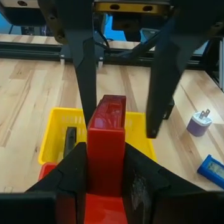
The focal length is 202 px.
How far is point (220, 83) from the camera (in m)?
0.521
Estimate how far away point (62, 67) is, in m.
0.558
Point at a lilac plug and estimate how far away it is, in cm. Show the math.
Position in the image: (199, 122)
Endpoints: (191, 134), (208, 110)
Size in pixels = √((208 − 191)² + (134 − 110)²) = 29 px
True size ≈ 5.4 cm
Distance from the camera = focal length × true size ÷ size in pixels = 202 × 5.4 ÷ 29 = 37.6 cm
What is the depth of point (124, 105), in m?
0.114
